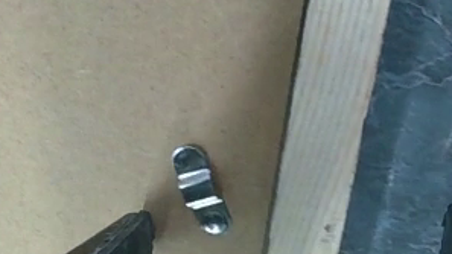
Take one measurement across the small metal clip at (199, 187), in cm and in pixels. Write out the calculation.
Actual size: about 2.3 cm
Opposite edges: (184, 146), (217, 233)
Apparent size = sqrt((217 - 184)^2 + (233 - 146)^2) = 93 px
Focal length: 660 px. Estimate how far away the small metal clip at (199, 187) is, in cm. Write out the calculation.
Depth = focal length * actual size / apparent size = 660 * 2.3 / 93 = 16.3 cm
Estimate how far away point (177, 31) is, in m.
0.149
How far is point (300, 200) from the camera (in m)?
0.151
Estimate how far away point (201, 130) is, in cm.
15.6
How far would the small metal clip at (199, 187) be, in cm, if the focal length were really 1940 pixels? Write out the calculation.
Depth = focal length * actual size / apparent size = 1940 * 2.3 / 93 = 48.0 cm
